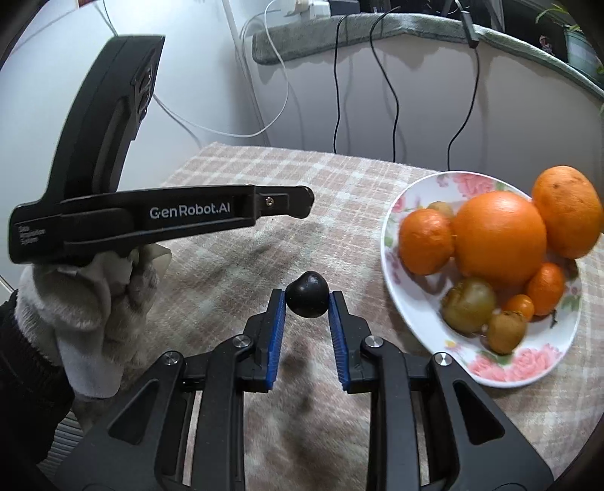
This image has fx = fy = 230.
Q: Do you know how wide the small dark rounded fruit near (307, 294) is?
A: approximately 23 mm
Q: Tell me the distance from the camera to the small dark rounded fruit near (307, 294).
A: approximately 114 mm
Q: Of the pink-and-cream checked tablecloth near (302, 170) and the piled oranges near (498, 234), which has the smaller depth?
A: the piled oranges
